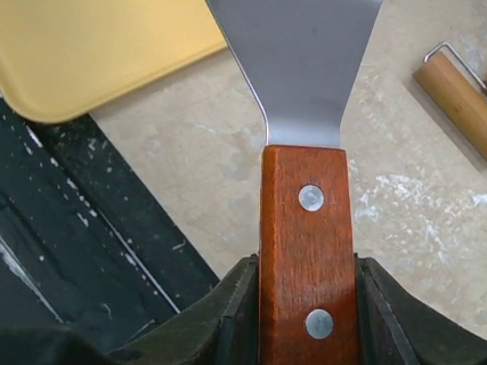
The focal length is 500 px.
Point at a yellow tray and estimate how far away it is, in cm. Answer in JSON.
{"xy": [88, 23], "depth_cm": 37.3}
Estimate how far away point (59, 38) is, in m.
0.367
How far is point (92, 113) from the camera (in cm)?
36.8
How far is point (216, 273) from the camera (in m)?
0.370
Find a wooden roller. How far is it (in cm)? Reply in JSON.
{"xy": [460, 100], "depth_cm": 39.4}
